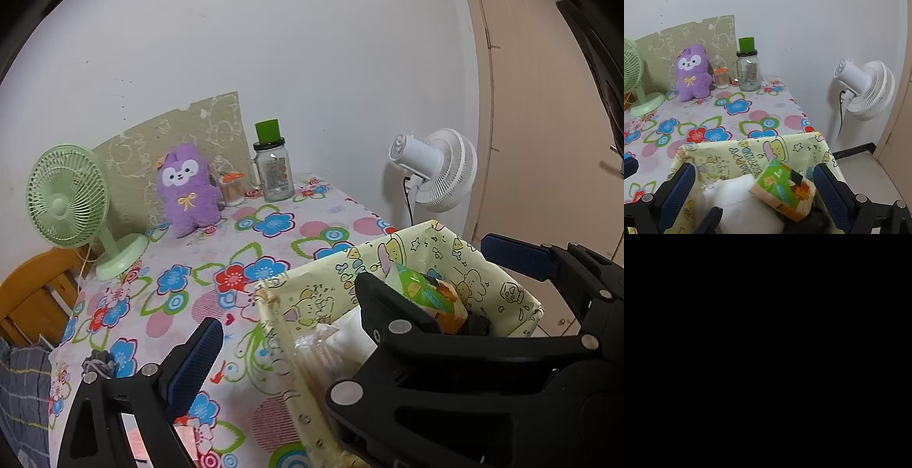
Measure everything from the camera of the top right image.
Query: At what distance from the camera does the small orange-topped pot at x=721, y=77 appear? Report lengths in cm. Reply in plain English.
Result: Looking through the camera, the small orange-topped pot at x=721, y=77 is about 56.6 cm away.
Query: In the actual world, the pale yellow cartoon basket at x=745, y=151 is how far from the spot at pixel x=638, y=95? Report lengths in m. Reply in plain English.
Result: distance from the pale yellow cartoon basket at x=745, y=151 to the spot at pixel x=638, y=95 is roughly 0.572 m
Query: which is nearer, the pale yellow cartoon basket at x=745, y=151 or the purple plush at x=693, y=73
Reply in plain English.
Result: Of the pale yellow cartoon basket at x=745, y=151 and the purple plush at x=693, y=73, nearest the camera position is the pale yellow cartoon basket.
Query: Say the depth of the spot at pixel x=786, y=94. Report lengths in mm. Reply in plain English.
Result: The spot at pixel x=786, y=94 sits 527 mm from the camera.
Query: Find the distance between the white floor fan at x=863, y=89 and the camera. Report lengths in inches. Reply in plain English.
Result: The white floor fan at x=863, y=89 lies at roughly 22.8 in from the camera.
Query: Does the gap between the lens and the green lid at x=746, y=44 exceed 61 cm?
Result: No.
